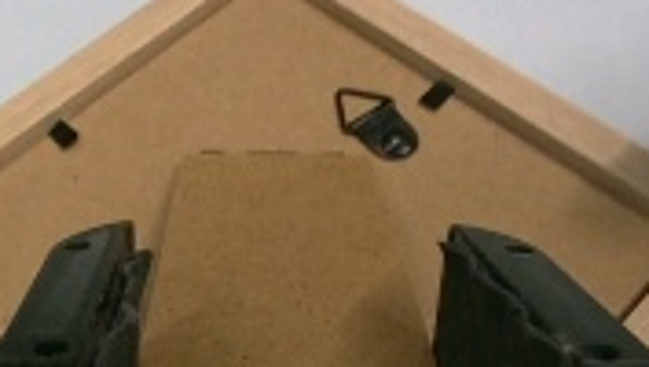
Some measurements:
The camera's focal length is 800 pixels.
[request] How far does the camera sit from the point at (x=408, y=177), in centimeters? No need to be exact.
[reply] 15cm
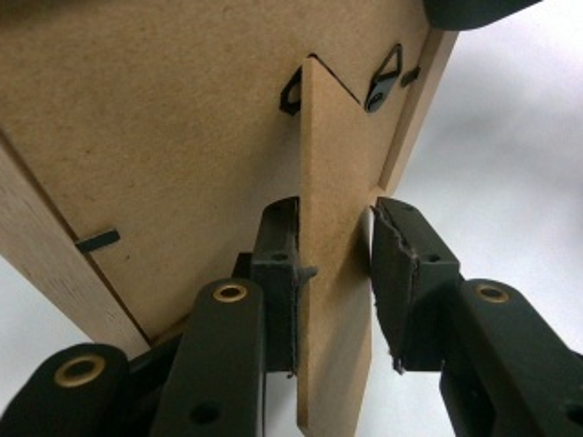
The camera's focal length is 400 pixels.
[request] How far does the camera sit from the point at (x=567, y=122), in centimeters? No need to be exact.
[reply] 22cm
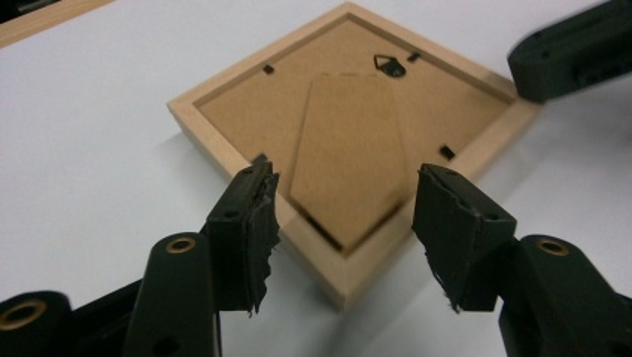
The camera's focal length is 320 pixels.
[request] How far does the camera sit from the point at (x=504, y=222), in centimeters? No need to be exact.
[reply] 7cm
